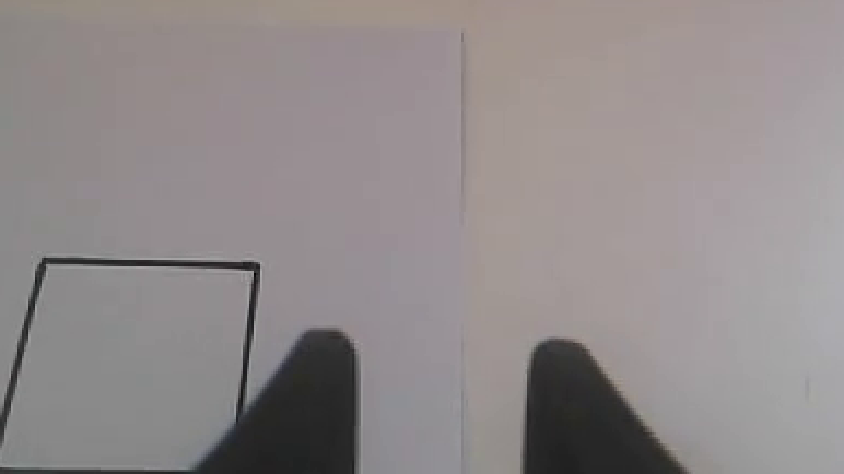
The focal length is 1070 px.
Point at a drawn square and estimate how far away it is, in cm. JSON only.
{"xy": [127, 383], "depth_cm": 40.1}
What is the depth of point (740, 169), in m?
0.462
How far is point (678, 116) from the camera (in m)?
0.478
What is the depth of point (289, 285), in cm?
42.6
